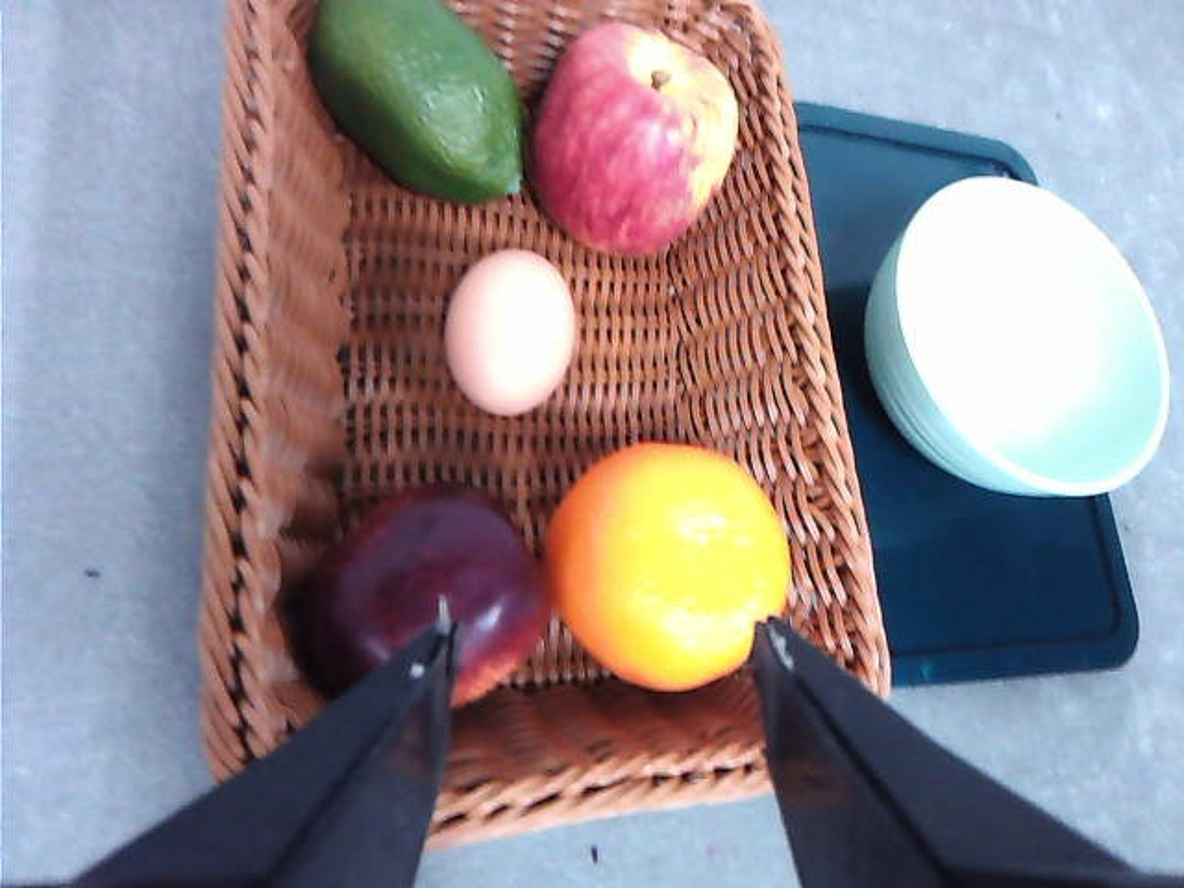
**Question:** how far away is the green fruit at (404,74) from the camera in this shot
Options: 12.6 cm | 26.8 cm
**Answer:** 26.8 cm

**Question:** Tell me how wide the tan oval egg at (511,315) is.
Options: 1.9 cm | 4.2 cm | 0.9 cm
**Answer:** 4.2 cm

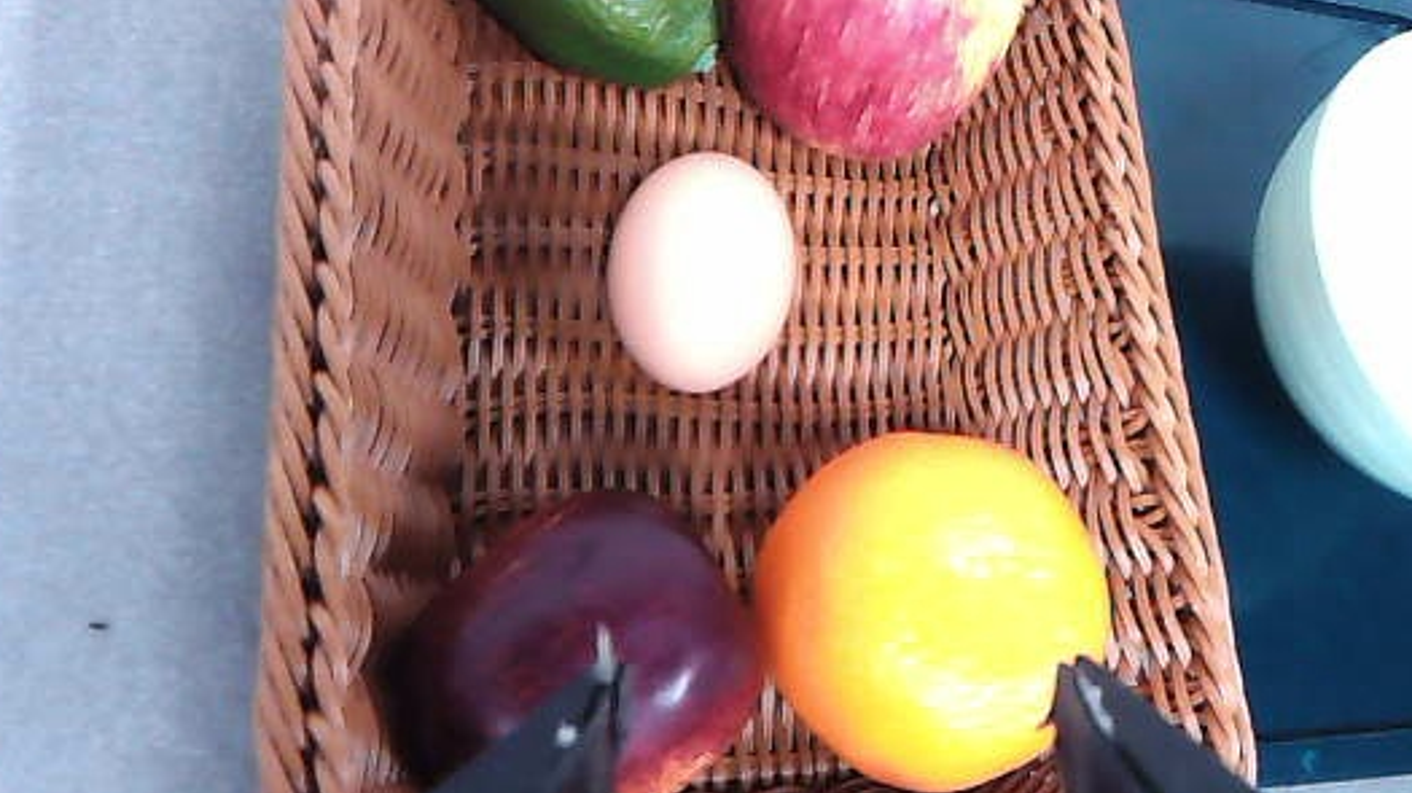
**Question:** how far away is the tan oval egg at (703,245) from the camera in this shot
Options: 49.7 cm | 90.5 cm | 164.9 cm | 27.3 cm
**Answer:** 27.3 cm

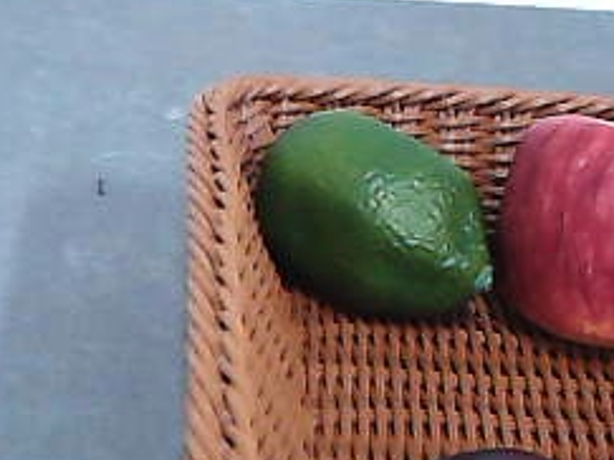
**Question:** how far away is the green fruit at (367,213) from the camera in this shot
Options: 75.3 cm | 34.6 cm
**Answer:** 34.6 cm

